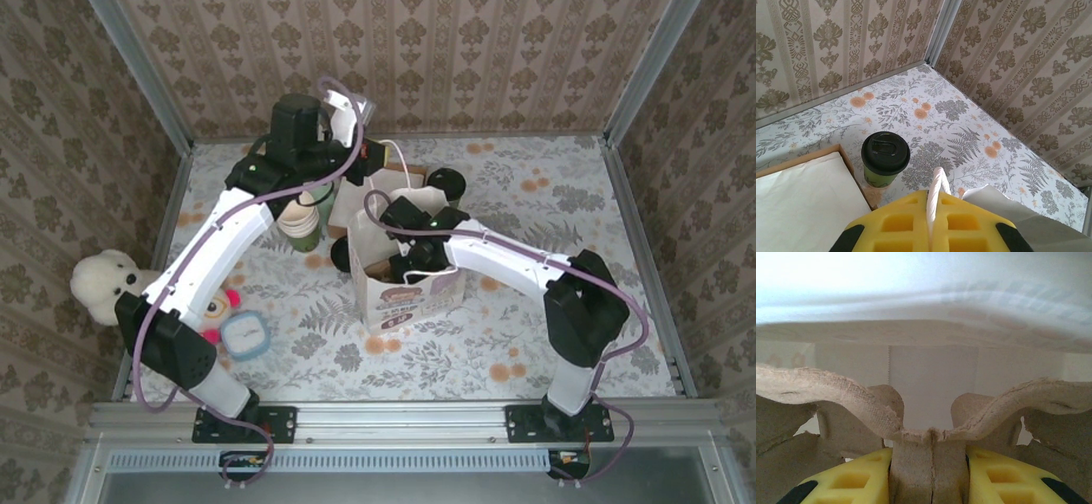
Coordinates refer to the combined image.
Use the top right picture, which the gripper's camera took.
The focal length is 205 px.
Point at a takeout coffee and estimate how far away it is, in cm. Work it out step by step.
Location: (885, 157)
Edge pixels: (862, 162), (910, 156)
Size in the image = sqrt((910 - 862)^2 + (162 - 156)^2) = 48 px
True size ≈ 8.4 cm
Distance from the camera = focal length * true size / size in the image = 205 * 8.4 / 48 = 35.9 cm
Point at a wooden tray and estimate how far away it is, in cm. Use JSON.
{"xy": [845, 157], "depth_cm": 41.0}
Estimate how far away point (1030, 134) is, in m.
0.72
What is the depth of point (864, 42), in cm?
54.5
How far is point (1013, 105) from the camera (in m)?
0.71
